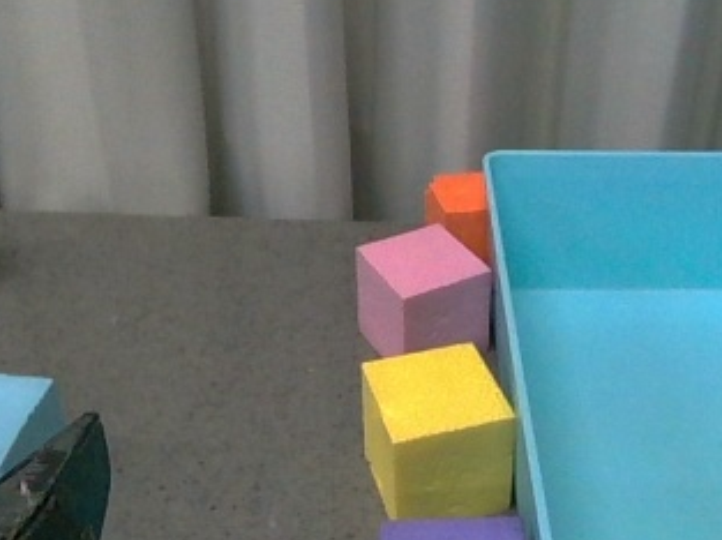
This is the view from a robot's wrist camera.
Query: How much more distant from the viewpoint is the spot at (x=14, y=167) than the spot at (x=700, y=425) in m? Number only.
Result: 0.229
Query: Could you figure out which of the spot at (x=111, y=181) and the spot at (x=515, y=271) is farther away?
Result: spot at (x=111, y=181)
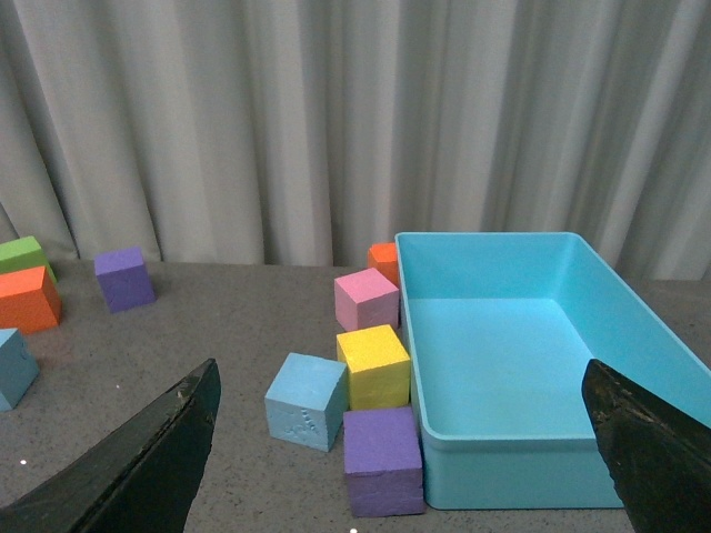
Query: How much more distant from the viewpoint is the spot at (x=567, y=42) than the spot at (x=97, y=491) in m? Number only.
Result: 0.511
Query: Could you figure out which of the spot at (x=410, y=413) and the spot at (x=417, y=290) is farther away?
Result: spot at (x=417, y=290)
